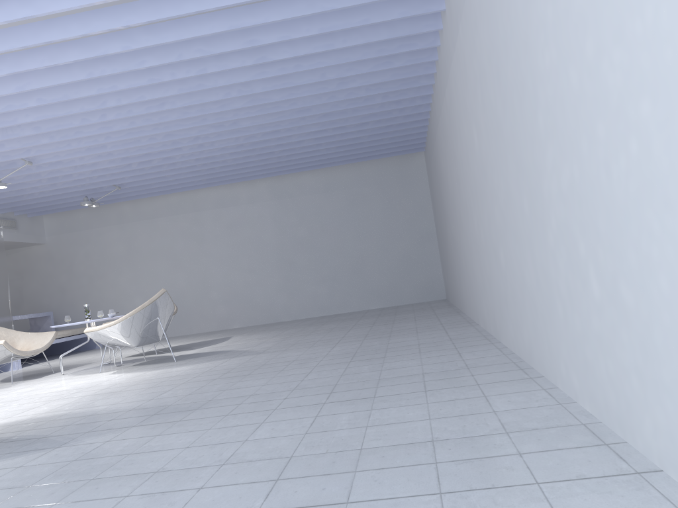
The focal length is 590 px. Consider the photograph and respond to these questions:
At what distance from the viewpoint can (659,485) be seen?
1399mm

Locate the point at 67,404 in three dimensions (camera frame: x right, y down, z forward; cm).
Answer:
(-190, 105, 411)

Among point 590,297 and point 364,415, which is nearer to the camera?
point 590,297

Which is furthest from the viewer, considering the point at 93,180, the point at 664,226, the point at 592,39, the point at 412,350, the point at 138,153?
the point at 93,180

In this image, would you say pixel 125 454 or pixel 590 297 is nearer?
pixel 590 297

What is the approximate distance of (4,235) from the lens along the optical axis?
31.7 feet

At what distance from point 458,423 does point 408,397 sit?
0.56 metres

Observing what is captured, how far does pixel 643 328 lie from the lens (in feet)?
4.84

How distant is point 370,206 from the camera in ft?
33.1

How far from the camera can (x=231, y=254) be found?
1034cm

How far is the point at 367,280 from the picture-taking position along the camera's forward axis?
1006 centimetres

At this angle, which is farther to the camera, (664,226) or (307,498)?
(307,498)

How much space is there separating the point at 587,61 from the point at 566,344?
44.4 inches

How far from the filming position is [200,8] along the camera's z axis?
3.82 m

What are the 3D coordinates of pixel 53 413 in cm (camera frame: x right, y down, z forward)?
(-185, 103, 379)

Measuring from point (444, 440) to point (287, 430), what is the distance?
2.42ft

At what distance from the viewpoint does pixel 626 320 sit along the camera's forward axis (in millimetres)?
1582

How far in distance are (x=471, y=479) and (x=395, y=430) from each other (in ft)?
2.05

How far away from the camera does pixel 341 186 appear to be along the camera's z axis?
33.3ft

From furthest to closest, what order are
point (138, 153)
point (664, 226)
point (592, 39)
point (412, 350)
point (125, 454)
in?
1. point (138, 153)
2. point (412, 350)
3. point (125, 454)
4. point (592, 39)
5. point (664, 226)

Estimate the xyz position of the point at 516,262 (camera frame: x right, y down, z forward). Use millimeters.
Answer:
(924, 47, 3062)

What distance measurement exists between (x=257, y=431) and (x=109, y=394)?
2244 millimetres

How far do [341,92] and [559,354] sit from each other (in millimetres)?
4408
